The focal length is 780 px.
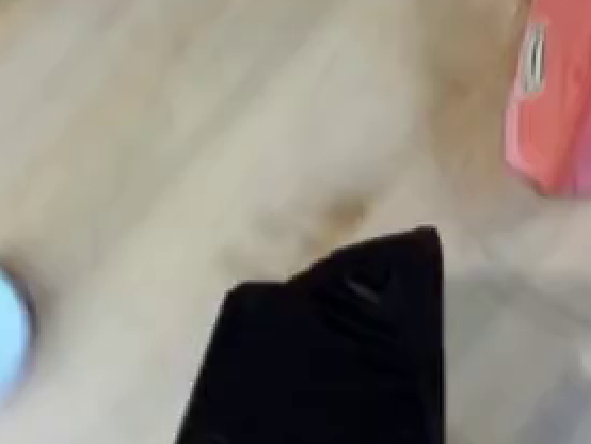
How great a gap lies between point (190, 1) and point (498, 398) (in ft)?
0.917

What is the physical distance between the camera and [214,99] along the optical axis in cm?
44.6

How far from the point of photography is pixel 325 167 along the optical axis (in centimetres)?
42.9

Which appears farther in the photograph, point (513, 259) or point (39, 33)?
point (39, 33)

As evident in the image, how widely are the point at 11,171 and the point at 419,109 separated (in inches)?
8.81

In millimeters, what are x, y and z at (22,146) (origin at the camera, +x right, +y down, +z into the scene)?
(-146, -42, 459)

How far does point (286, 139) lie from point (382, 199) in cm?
6.3

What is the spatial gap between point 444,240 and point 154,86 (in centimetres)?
18.3

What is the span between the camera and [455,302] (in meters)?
0.405

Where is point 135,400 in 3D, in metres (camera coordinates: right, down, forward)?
(-0.079, 0.091, 0.425)

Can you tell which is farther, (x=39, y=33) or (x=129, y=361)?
(x=39, y=33)

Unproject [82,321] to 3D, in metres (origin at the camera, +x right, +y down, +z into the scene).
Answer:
(-0.108, 0.051, 0.436)

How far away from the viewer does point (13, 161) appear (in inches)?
18.02

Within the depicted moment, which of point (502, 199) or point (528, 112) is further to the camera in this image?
point (502, 199)

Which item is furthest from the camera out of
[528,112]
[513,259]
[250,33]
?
[250,33]

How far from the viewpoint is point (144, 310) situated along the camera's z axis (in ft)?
1.417

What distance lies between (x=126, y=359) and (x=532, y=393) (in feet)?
0.692

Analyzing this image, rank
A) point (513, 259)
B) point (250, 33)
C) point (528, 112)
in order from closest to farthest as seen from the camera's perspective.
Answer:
point (528, 112) < point (513, 259) < point (250, 33)

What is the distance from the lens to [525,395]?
392 millimetres

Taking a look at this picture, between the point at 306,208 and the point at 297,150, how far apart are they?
0.107 ft

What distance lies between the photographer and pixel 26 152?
0.457 metres

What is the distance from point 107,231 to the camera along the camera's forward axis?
0.442 m

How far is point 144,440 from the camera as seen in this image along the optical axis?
421mm
